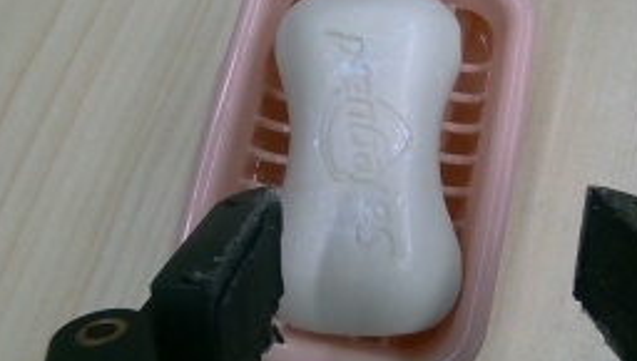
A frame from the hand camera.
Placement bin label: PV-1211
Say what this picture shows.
The picture shows a white soap bar resting in a pink soap dish on a light wooden surface, with black gripper fingers on either side.
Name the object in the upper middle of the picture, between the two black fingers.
A white bar of soap
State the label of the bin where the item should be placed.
The item should go in the bin labelled PV-1211.
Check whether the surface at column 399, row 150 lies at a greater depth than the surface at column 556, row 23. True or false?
false
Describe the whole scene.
A white bar of soap embossed with the word Safeguard sits in a pink slotted dish on a pale wood-grain surface. Two black gripper fingers reach in from the left and right sides of the picture.
